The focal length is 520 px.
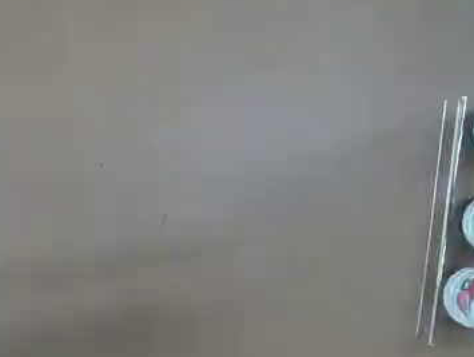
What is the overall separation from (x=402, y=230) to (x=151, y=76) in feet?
1.149

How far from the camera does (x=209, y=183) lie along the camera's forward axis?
2.026ft

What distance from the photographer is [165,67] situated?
2.016 feet

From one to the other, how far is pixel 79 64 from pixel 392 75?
0.373m

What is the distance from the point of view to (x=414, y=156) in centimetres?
63.8

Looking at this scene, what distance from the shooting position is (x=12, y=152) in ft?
1.960

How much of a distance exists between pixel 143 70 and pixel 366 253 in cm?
34.4

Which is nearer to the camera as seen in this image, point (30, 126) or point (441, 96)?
point (30, 126)

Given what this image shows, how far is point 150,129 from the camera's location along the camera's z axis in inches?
24.10

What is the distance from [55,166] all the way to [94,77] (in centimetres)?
11.5

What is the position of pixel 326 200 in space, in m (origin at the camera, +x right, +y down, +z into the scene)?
(0.105, 0.027, 0.629)

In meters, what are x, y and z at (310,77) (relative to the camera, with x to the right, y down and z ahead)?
(0.085, -0.118, 0.629)

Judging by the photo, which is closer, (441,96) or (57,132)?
(57,132)

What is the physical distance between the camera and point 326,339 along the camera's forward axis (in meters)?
0.627

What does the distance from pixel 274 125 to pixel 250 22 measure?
125 millimetres

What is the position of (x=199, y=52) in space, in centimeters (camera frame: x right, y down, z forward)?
(-4.6, -14.9, 61.8)

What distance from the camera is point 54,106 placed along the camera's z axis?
60.2 cm

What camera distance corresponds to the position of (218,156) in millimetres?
619

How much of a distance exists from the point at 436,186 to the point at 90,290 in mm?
432

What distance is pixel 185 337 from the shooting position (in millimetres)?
613
